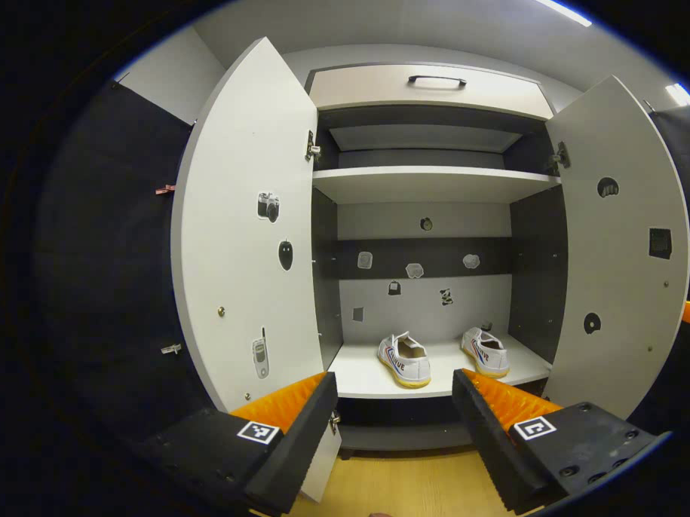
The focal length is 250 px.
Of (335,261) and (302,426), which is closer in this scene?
(302,426)

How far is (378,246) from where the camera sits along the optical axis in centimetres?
65.1

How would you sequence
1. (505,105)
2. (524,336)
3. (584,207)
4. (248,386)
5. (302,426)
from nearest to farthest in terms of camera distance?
1. (302,426)
2. (248,386)
3. (584,207)
4. (505,105)
5. (524,336)

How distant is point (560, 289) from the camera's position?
32.6 cm

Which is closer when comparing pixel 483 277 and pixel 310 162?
pixel 310 162

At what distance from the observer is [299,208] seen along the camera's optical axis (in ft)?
1.127

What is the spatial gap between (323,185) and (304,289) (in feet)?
0.827

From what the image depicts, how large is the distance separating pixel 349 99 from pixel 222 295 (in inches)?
17.25

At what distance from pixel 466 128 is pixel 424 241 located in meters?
0.359

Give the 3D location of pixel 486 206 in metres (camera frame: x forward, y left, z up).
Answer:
(0.586, -0.395, 0.172)

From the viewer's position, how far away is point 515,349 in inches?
17.64

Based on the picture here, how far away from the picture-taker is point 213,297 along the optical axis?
17.2 centimetres

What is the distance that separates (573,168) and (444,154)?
39.6 cm

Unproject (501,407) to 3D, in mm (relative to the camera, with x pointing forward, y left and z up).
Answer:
(72, -67, -79)

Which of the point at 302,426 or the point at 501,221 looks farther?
the point at 501,221

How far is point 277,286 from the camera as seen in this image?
0.917ft

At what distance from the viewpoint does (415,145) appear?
1.886ft

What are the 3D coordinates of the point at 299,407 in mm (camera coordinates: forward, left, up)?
(97, 26, -82)

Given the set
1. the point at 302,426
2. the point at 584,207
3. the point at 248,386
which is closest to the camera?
the point at 302,426

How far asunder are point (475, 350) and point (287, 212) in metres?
0.482

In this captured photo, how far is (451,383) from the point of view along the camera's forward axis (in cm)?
37.5

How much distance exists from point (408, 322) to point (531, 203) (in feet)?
1.601

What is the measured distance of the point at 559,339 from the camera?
0.295m
